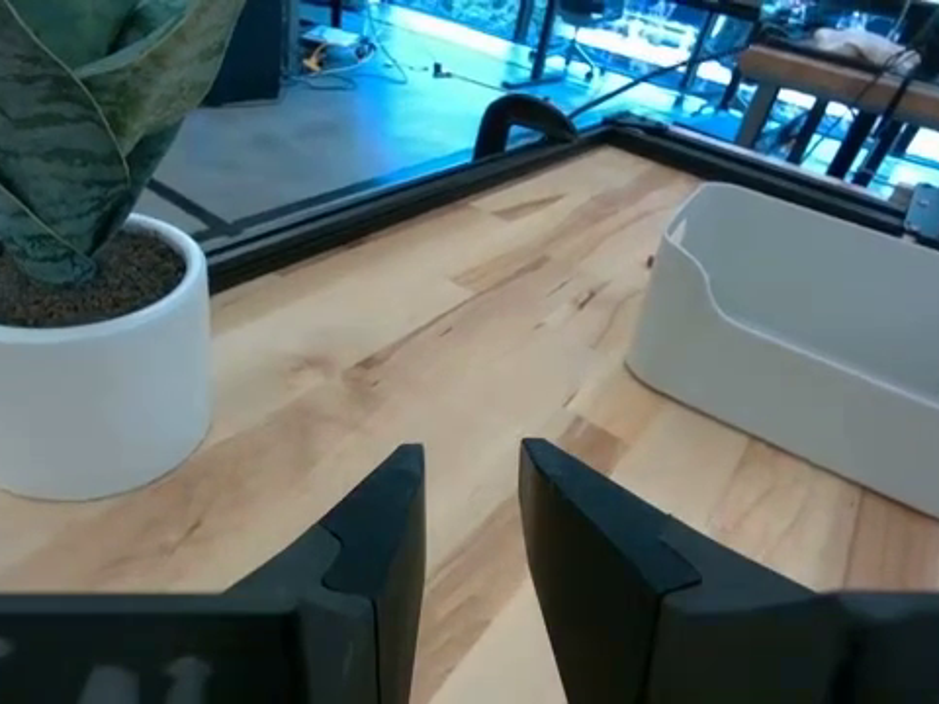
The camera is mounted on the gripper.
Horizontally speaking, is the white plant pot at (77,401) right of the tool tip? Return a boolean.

False

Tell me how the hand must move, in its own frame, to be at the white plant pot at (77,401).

4.7 inches to the left, then 1.1 inches down, then 3.5 inches forward

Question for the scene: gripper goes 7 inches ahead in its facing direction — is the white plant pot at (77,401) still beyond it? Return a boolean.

False

